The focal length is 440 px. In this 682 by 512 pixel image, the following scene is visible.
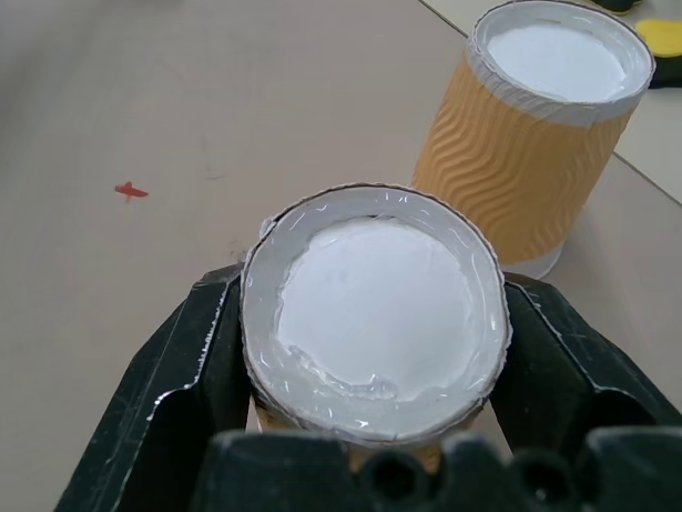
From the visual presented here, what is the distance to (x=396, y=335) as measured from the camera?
0.076 metres

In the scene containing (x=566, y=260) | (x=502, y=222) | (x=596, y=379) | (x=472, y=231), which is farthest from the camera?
(x=566, y=260)

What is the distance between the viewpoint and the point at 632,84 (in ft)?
0.438

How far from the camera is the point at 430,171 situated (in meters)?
0.170

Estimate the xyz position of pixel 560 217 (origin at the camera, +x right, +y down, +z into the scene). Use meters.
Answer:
(0.078, -0.014, 0.158)

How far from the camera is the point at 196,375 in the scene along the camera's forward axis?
60 millimetres

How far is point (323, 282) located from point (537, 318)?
0.121ft

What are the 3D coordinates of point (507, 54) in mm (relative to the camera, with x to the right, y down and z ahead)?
(53, -64, 140)

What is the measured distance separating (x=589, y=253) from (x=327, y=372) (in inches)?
6.95

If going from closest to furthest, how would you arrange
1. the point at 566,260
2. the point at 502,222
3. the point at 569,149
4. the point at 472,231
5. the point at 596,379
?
1. the point at 596,379
2. the point at 472,231
3. the point at 569,149
4. the point at 502,222
5. the point at 566,260

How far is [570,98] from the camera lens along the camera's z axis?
13.0cm

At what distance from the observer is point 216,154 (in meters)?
0.221

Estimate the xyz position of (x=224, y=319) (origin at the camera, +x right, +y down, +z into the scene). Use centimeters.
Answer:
(-1.9, 1.1, 7.3)

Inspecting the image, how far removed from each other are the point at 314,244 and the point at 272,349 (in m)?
0.022

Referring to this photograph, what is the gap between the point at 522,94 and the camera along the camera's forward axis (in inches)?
5.09

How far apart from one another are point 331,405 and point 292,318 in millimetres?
17

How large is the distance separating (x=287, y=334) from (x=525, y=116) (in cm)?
10.2

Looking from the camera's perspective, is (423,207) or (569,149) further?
(569,149)

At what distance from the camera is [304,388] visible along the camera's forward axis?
0.225 ft

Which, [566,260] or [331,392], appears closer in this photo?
[331,392]

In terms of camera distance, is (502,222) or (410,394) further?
(502,222)

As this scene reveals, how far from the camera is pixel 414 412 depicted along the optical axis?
6.8cm
